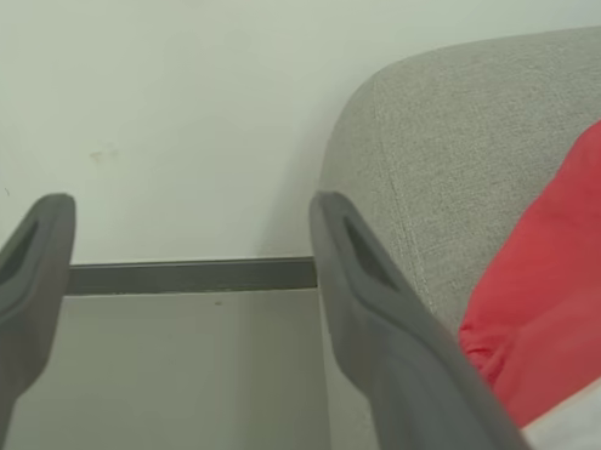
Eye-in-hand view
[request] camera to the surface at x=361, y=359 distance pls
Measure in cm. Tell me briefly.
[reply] 8.7cm.
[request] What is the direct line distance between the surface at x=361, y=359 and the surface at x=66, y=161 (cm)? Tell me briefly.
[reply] About 59.3cm, straight-line.
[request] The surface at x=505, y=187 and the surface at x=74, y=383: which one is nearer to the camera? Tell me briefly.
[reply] Closer: the surface at x=505, y=187
